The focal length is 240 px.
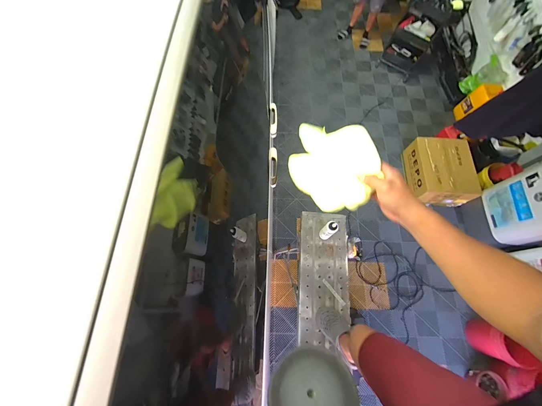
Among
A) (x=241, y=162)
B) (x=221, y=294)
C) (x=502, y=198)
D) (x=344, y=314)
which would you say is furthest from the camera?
(x=502, y=198)

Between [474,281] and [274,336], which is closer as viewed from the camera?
[474,281]

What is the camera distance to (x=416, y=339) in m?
1.824

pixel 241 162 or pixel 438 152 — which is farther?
pixel 438 152

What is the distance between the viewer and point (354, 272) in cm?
200.6

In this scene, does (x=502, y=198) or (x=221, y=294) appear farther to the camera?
(x=502, y=198)

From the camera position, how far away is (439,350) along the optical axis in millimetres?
1779

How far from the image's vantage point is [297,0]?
4.869ft

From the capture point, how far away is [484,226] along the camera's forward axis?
1936 millimetres

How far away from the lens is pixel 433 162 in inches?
80.61

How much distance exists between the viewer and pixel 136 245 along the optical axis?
0.359m

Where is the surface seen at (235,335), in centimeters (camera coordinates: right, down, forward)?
(-13.5, 50.2, 91.0)

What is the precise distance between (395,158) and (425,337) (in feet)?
5.073

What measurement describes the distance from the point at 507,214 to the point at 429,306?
86.4 centimetres

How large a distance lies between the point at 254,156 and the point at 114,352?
1.262 meters

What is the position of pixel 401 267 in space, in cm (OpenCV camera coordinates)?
(108.8, 54.0, 200.2)

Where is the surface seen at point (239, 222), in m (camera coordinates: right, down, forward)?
(-0.142, 0.090, 1.084)

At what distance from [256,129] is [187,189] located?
94.1 centimetres

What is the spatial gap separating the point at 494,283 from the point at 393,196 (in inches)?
7.28

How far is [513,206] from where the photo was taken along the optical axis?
1646 mm

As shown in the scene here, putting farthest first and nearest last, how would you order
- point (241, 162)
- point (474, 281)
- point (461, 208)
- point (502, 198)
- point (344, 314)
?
point (461, 208), point (502, 198), point (241, 162), point (344, 314), point (474, 281)

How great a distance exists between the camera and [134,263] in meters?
0.352

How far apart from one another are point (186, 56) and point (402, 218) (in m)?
0.548
